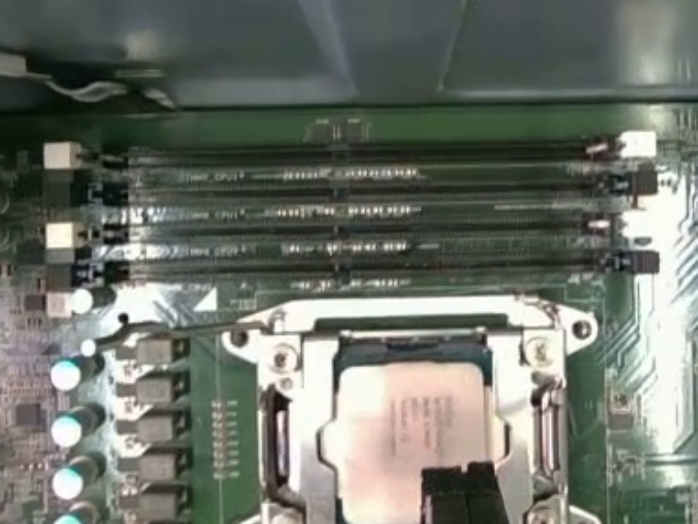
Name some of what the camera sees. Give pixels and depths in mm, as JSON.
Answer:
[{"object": "cpu cover", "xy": [316, 453], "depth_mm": 197}, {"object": "seated cpu", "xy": [405, 422], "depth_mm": 195}]

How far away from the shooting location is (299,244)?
0.201 metres

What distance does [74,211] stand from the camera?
192 mm

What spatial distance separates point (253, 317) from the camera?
0.668 feet

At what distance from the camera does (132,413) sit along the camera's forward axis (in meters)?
0.207

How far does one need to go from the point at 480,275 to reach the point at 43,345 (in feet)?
0.398

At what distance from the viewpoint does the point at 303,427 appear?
19.8 centimetres

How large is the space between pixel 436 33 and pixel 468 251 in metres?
0.078

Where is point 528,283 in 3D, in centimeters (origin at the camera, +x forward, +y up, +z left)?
(19.8, -0.6, -5.0)

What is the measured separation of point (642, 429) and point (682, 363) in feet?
0.071

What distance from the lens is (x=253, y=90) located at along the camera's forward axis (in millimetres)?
193

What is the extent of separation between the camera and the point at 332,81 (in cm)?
17.9

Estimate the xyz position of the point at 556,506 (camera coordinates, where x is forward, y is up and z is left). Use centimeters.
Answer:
(19.6, -6.6, -5.6)

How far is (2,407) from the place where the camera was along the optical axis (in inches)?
8.27

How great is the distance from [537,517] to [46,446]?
0.442ft

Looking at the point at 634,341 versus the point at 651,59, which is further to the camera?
the point at 634,341

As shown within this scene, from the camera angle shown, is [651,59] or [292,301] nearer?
[651,59]

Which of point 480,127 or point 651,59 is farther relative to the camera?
point 480,127
